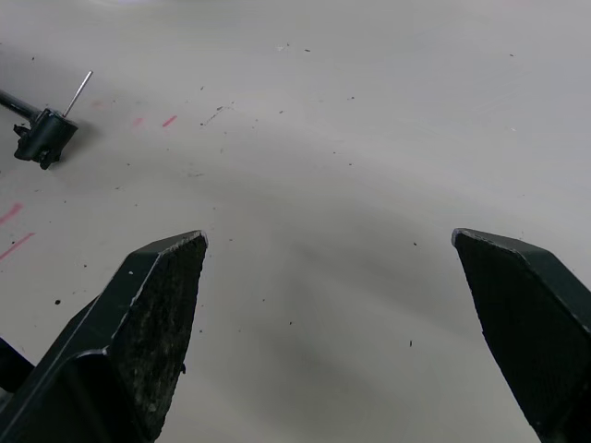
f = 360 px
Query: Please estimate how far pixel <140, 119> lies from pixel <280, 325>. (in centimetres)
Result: 16.5
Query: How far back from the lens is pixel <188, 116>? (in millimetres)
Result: 228
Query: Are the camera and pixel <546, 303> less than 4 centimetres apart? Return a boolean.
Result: False
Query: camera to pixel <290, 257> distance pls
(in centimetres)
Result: 16.3
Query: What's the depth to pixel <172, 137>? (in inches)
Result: 8.6
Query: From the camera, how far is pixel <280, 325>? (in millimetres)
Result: 140
